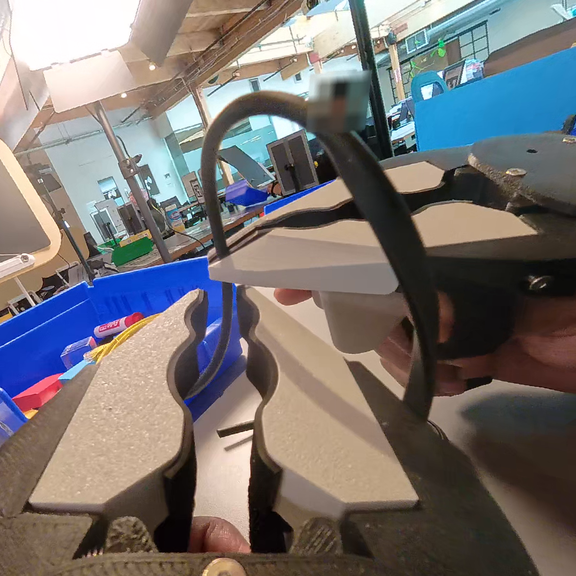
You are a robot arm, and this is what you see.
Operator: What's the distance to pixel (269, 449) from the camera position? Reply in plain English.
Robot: It's 2.7 inches away.
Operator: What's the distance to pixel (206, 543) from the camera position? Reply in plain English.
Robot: It's 6.5 inches away.
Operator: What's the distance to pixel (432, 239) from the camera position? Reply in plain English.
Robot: It's 5.1 inches away.
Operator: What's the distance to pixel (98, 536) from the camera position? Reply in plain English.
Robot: It's 2.1 inches away.
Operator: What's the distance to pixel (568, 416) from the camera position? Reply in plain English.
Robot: It's 8.2 inches away.
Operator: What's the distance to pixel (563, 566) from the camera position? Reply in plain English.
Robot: It's 5.7 inches away.
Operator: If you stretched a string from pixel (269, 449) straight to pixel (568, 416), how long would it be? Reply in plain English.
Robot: Just about 7.8 inches.
